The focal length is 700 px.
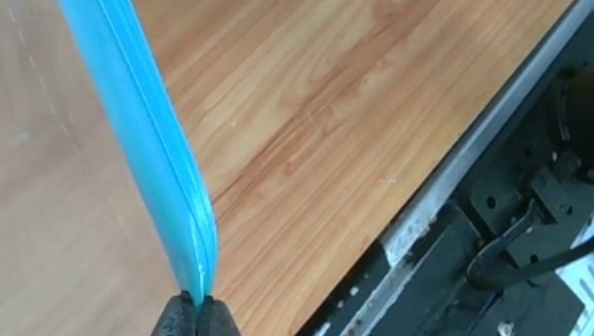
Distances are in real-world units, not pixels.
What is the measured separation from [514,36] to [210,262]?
317 mm

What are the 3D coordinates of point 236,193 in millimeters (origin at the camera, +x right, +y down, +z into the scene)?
(-27, 11, 299)

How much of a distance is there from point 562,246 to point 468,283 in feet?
0.207

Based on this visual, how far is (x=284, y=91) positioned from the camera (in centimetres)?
32.2

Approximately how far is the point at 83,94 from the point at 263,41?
90mm

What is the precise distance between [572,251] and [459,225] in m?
0.059

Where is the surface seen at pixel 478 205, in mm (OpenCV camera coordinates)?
(89, 20, 365)

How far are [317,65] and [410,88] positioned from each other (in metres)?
0.056

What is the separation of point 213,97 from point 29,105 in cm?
7.9

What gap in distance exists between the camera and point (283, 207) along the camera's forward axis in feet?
1.019

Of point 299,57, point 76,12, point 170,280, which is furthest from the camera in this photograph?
point 299,57

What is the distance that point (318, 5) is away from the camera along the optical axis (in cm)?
34.2

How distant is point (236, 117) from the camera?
1.005ft

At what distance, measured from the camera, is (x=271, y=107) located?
31.7 centimetres

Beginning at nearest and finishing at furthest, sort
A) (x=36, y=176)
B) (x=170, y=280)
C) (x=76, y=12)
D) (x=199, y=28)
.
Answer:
(x=76, y=12) < (x=36, y=176) < (x=170, y=280) < (x=199, y=28)

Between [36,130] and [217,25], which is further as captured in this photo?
[217,25]

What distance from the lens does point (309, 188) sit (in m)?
0.320

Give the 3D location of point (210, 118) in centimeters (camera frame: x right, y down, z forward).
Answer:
(-3.8, -2.1, 30.0)

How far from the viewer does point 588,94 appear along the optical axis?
389 mm

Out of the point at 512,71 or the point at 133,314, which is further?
the point at 512,71

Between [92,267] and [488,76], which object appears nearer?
[92,267]

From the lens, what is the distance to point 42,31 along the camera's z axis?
0.877ft

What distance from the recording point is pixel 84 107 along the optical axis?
271 millimetres
